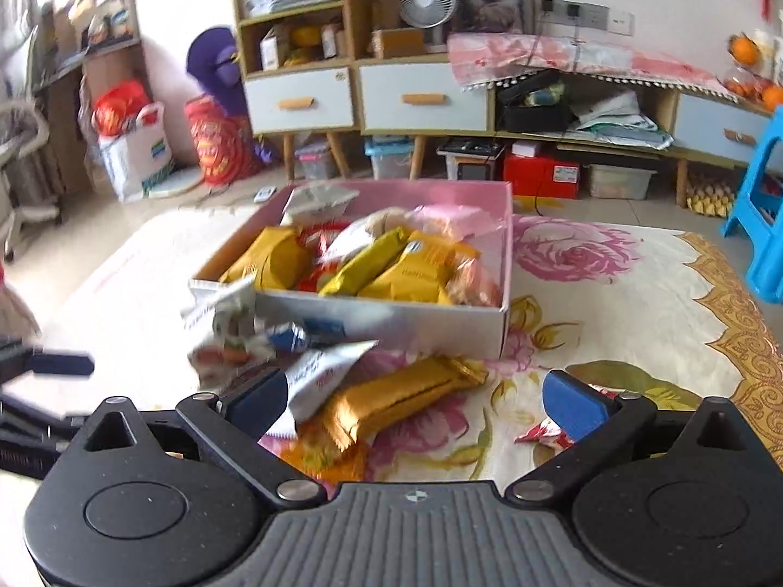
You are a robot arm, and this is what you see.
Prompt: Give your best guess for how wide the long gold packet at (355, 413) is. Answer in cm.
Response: 2.8 cm.

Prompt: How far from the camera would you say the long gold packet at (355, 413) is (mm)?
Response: 210 mm.

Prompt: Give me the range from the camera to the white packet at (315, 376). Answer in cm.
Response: 22.6 cm.

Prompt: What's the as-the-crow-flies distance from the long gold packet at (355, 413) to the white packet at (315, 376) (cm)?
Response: 3.5 cm.

